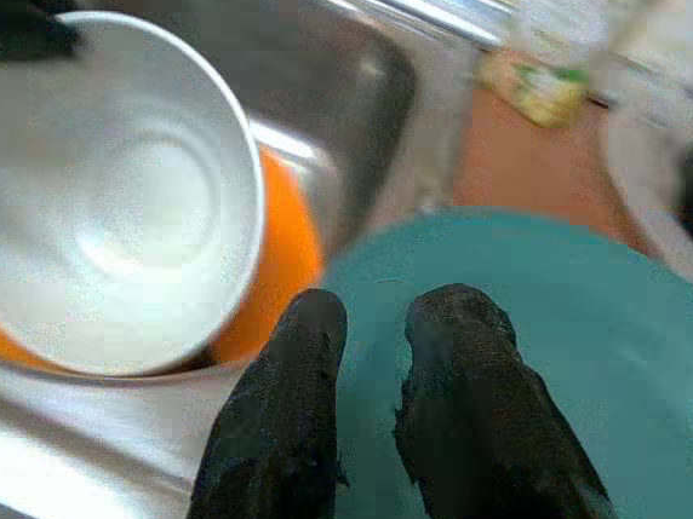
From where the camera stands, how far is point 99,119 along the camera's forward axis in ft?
0.78

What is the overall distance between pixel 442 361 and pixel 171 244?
0.21 m

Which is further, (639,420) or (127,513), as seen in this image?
(639,420)

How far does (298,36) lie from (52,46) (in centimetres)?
26.3

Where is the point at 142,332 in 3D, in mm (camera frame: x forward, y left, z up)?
(237, 101, -36)

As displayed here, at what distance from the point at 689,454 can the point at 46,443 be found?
0.23m

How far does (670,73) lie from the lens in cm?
44.1

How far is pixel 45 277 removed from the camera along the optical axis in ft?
0.79

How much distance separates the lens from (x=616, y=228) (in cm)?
31.1

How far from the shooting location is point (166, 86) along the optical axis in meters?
0.23

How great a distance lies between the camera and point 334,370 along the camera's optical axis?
0.08 m

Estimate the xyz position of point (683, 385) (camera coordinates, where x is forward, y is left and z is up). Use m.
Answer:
(0.205, -0.140, -0.052)

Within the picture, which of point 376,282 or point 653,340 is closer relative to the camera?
point 376,282

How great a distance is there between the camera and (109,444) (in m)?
0.14

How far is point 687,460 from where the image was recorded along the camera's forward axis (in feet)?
0.62

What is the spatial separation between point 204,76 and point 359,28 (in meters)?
0.24

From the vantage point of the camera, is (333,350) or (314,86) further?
(314,86)
